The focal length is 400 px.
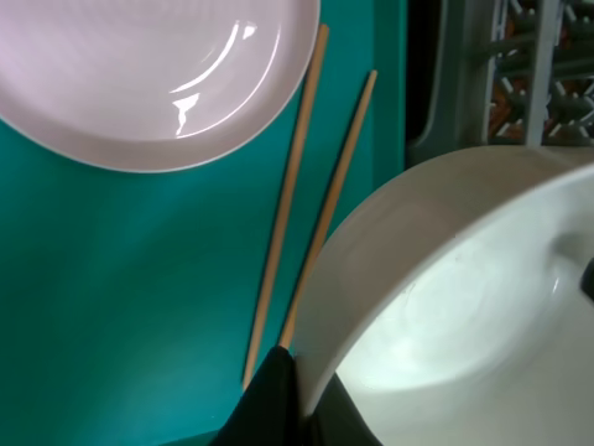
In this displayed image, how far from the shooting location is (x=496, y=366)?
0.433 feet

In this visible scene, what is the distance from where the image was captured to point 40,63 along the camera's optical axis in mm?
199

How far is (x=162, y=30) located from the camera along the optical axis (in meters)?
0.215

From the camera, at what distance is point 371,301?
0.067m

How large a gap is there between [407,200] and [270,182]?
0.172 metres

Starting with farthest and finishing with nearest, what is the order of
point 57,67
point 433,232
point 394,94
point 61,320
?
point 394,94 > point 61,320 > point 57,67 > point 433,232

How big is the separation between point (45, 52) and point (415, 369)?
0.726 ft

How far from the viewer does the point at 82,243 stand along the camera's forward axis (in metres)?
0.226

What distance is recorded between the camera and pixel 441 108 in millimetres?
244

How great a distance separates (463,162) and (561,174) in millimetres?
26

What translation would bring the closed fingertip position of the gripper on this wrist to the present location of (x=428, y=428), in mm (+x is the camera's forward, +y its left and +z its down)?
(35, -44, 33)

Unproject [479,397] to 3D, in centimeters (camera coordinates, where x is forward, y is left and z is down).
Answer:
(13.2, -6.1, 5.8)

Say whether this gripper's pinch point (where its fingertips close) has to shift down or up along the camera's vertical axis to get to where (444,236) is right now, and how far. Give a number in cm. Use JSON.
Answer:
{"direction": "up", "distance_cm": 3.2}

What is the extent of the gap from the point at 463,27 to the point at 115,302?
25.5 cm

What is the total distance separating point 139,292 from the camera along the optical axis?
0.790 ft

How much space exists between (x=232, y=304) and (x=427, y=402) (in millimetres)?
156

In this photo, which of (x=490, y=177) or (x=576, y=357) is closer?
(x=490, y=177)

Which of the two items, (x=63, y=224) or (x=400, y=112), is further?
(x=400, y=112)

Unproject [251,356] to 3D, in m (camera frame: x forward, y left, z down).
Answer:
(0.272, 0.031, 0.090)

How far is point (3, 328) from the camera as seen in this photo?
8.69 inches

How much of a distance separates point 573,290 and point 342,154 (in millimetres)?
166

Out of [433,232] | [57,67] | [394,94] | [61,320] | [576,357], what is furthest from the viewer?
[394,94]

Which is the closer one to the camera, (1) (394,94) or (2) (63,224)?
(2) (63,224)

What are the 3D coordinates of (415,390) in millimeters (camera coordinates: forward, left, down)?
(130, -38, 54)

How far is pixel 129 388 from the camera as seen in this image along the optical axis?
9.87 inches

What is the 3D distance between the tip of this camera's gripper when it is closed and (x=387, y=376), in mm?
45

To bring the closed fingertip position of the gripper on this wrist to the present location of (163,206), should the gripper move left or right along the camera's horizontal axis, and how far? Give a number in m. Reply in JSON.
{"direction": "left", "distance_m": 0.077}
